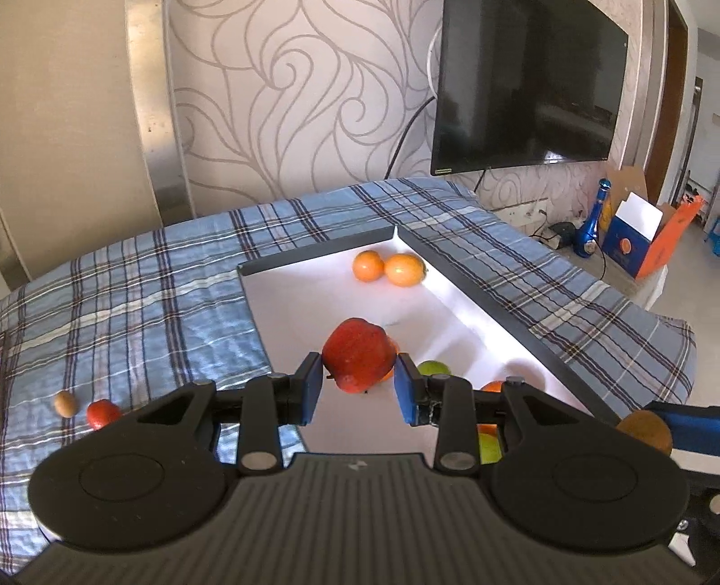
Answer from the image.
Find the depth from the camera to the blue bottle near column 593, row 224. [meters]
Approx. 1.007 m
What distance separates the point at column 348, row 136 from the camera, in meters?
Approx. 0.596 m
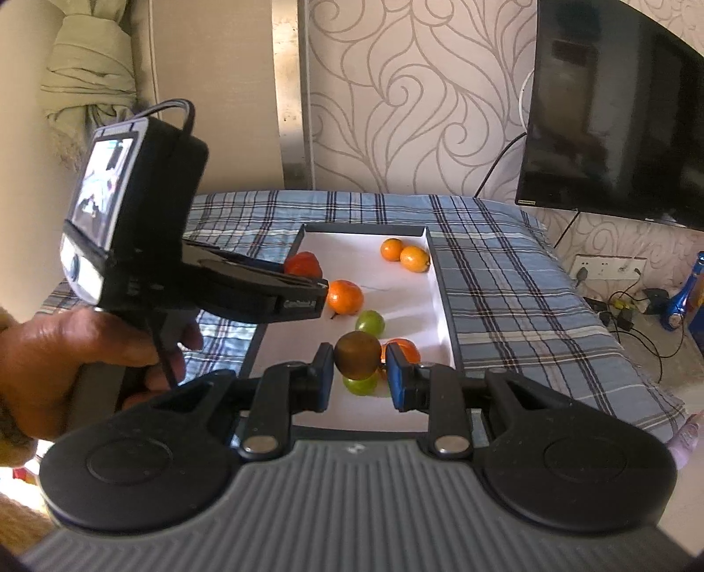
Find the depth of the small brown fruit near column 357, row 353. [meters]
Approx. 0.137 m
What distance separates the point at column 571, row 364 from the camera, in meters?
Approx. 0.275 m
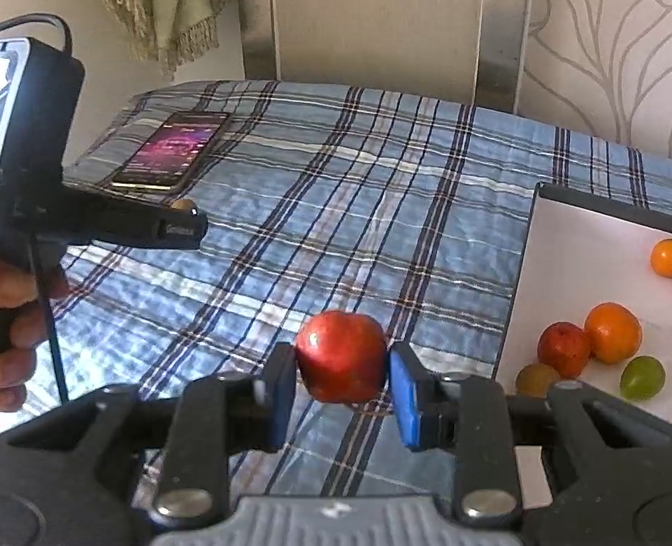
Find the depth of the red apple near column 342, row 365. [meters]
Approx. 0.133 m
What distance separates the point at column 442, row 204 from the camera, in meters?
Approx. 0.439 m
